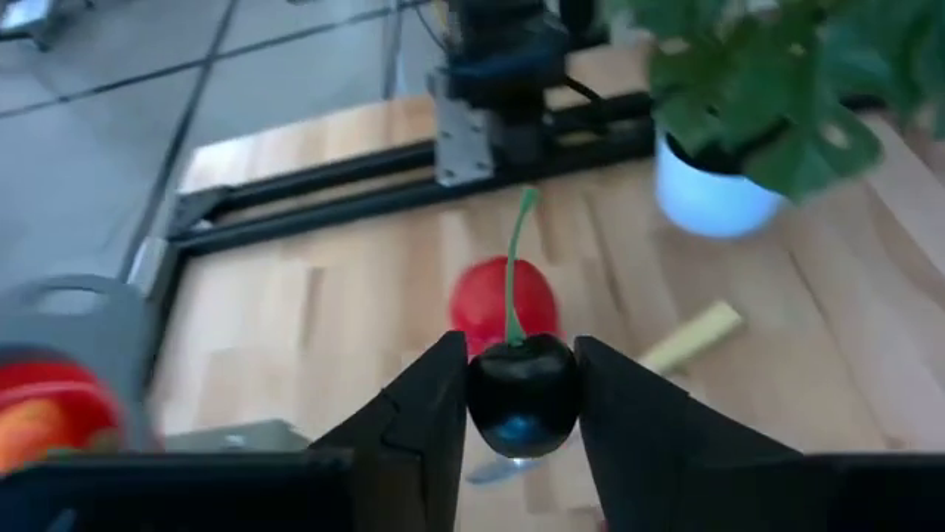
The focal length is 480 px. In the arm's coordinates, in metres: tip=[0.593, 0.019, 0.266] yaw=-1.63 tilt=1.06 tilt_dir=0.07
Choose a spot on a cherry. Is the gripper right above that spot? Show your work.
Cherry: pixel (520, 398)
Going straight down, the gripper lands at: (520, 353)
Offset right in the picture ≈ 0.001 m
Offset up in the picture ≈ -0.015 m
Picture right, in the arm's axes = (cos(yaw), sin(yaw)) = (cos(-1.63), sin(-1.63)) = (-0.059, -0.998)
Picture up, in the arm's axes = (-sin(yaw), cos(yaw)) = (0.998, -0.059)
Move = offset right × picture right + offset up × picture up = 0.001 × (-0.059, -0.998) + (-0.015) × (0.998, -0.059) = (-0.015, 0.000) m
Goal = tip + move = (0.593, 0.019) + (-0.015, 0.000) = (0.578, 0.019) m
Distance to move = √((-0.015)² + 0.000²) = 0.015 m
Lined up (within 0.02 m)? 0.015 < 0.02, so yes
